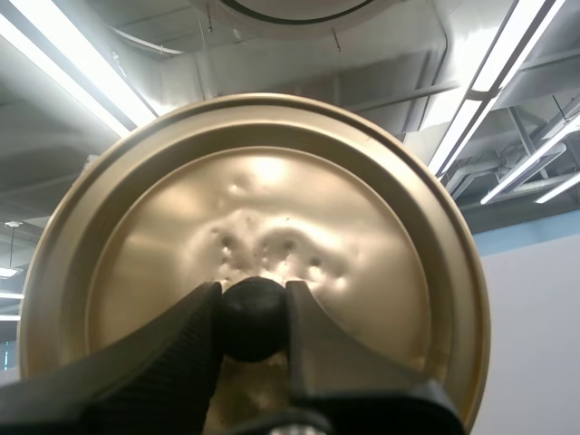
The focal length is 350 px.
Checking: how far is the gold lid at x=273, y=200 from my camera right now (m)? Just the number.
0.14

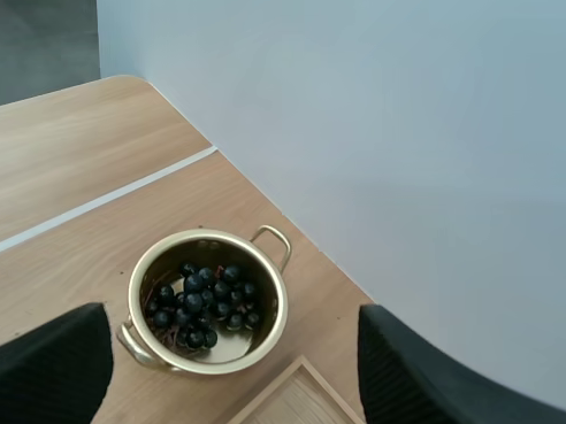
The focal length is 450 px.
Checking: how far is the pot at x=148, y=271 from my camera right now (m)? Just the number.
0.47

